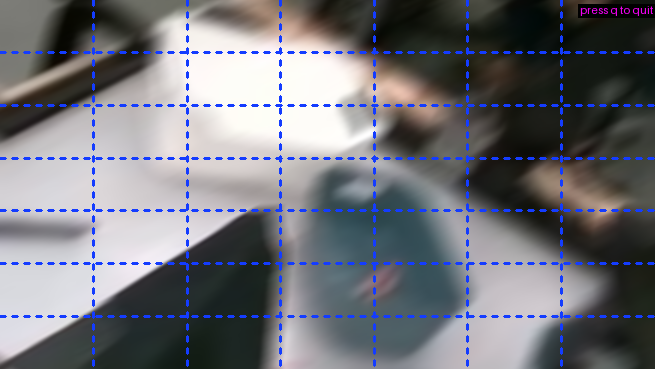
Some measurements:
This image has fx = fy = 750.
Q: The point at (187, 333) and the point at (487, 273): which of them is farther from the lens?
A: The point at (487, 273), by depth.
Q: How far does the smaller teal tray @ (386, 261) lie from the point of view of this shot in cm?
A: 64.4 cm or so.
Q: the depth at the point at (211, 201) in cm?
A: Looks like 62.8 cm.
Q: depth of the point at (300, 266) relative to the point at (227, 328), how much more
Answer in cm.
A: Close to 52.5 cm.
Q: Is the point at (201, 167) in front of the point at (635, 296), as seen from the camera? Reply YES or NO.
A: NO
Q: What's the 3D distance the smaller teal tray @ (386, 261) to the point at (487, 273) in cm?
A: 13.0 cm or so.
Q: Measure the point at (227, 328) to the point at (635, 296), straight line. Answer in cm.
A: roughly 5.2 cm
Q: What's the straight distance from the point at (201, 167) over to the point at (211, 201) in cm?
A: Roughly 3.0 cm in a straight line.
